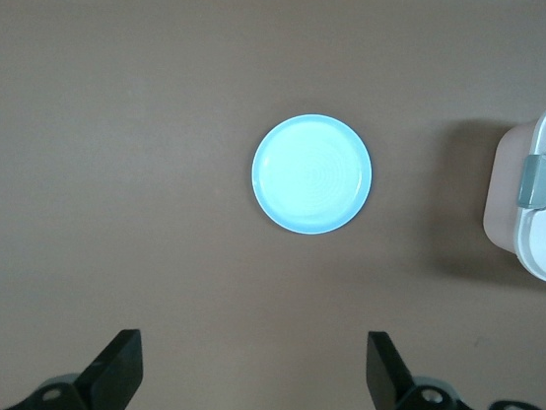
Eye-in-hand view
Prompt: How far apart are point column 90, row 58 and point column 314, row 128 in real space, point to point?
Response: 37.6 centimetres.

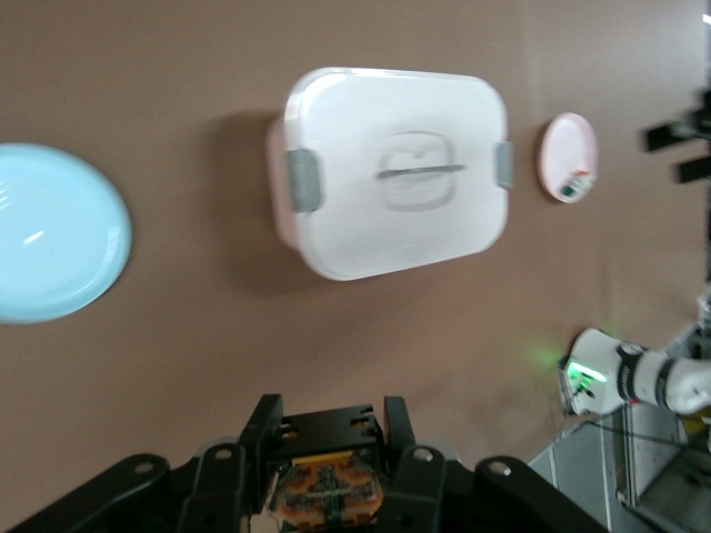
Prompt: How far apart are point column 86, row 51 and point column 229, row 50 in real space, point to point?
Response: 16.0 centimetres.

